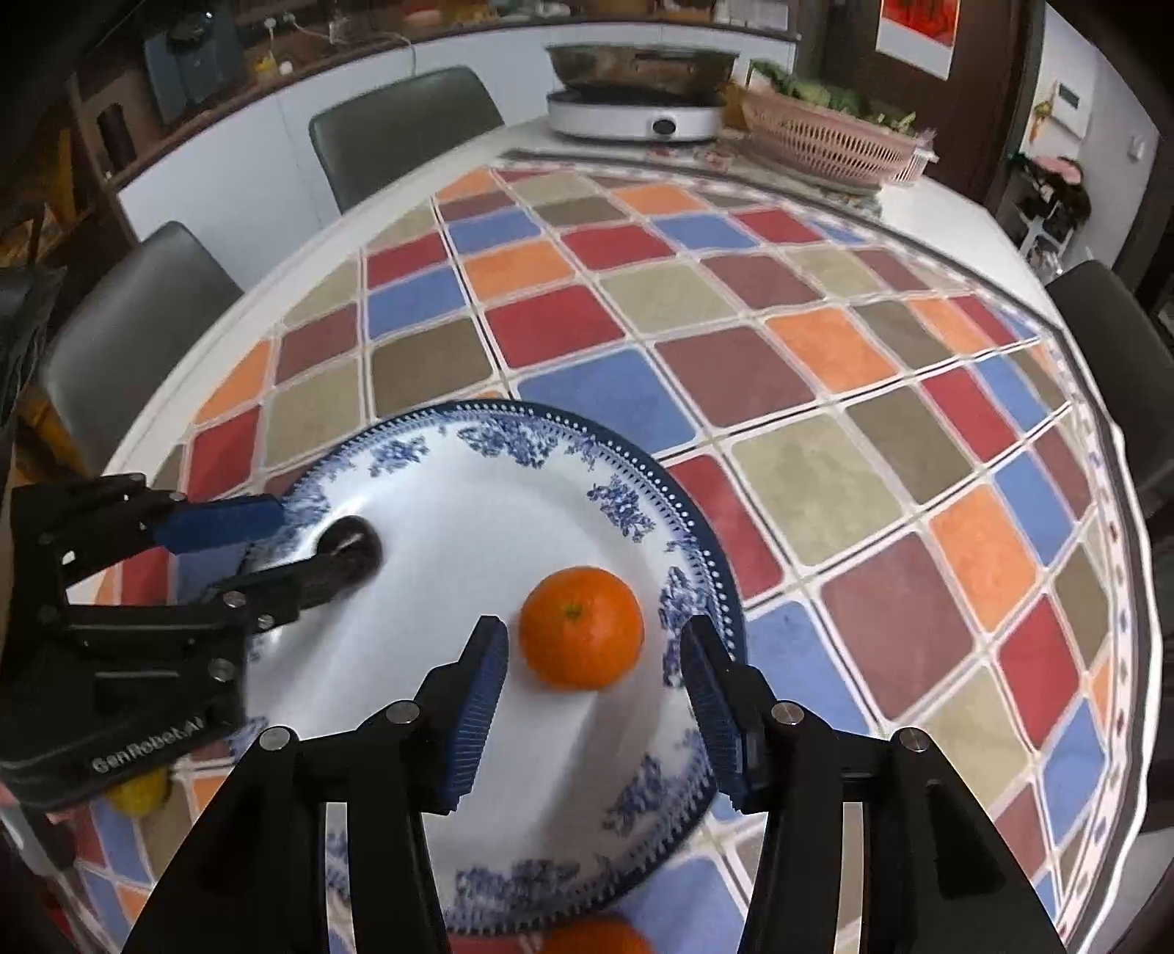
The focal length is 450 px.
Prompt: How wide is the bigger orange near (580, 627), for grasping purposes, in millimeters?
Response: 39

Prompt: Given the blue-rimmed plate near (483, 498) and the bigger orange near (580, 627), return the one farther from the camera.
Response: blue-rimmed plate

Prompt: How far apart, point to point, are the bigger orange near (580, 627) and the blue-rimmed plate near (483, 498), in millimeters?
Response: 79

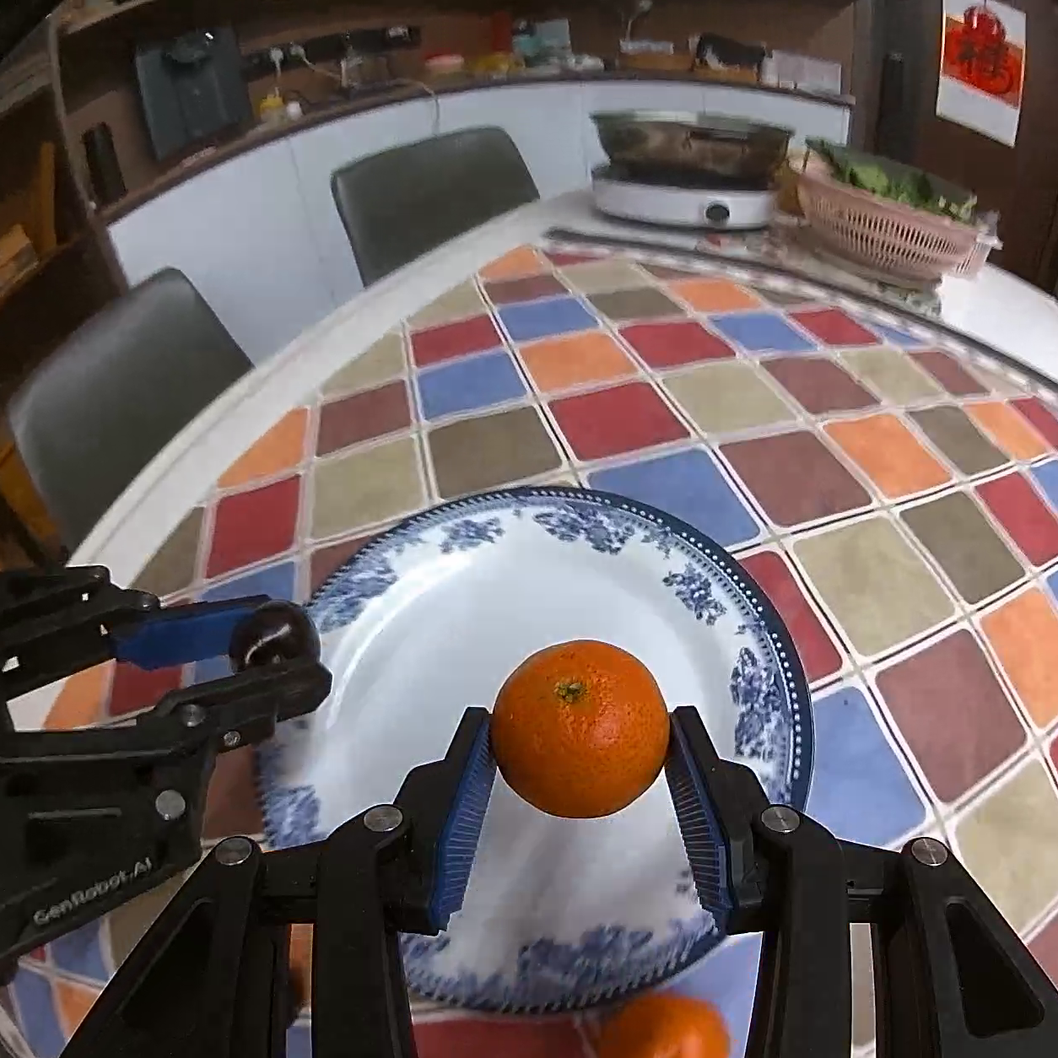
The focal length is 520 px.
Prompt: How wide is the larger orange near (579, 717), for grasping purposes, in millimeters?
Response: 37

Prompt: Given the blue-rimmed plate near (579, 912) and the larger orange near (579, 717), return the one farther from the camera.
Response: blue-rimmed plate

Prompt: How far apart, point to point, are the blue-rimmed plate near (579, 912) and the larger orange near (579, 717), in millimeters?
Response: 95

